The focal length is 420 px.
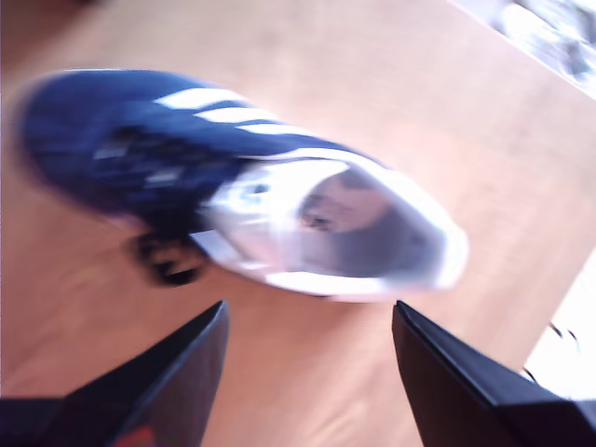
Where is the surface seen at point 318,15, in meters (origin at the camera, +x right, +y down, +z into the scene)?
(0.010, -0.147, 0.300)

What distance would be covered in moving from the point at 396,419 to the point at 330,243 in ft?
0.435

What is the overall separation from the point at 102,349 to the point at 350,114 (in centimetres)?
23.5

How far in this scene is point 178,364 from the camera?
0.091m

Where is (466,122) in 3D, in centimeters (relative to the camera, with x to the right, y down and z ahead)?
(11.5, -7.2, 30.0)

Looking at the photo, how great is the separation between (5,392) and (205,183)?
21.6 cm

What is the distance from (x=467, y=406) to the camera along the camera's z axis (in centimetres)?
8.5

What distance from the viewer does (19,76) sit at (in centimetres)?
29.4

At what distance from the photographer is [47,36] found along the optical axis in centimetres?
29.6

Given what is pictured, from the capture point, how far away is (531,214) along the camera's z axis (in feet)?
0.986

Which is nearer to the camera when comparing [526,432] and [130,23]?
[526,432]

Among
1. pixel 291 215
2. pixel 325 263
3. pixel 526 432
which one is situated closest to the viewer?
pixel 526 432

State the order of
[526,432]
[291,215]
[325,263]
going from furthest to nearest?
[325,263] → [291,215] → [526,432]

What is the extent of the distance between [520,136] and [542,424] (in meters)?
0.281

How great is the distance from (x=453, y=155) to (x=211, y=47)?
0.186m

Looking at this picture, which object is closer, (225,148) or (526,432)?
(526,432)

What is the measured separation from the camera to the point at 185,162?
0.213m

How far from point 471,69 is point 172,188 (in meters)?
0.224

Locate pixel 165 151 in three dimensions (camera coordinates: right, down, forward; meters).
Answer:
(-0.070, -0.037, 0.215)

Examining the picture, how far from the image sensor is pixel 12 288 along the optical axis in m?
0.288

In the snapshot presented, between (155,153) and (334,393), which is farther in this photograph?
(334,393)

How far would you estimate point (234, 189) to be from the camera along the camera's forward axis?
20.8 cm

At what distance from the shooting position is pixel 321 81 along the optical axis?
0.979 feet
